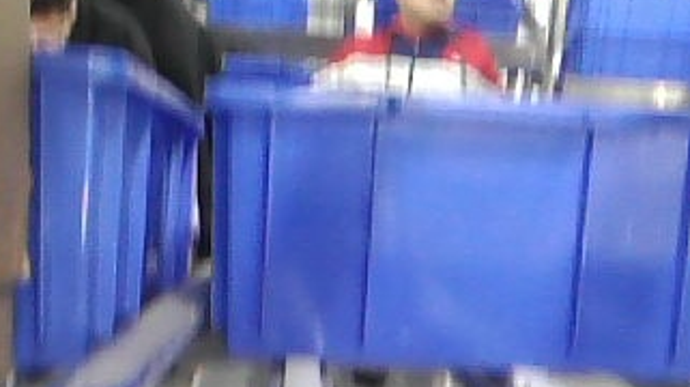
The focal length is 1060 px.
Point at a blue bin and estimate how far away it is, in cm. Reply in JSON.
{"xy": [422, 233], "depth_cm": 68.3}
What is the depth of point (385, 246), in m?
0.686
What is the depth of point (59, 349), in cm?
60.5
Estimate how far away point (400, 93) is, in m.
0.668
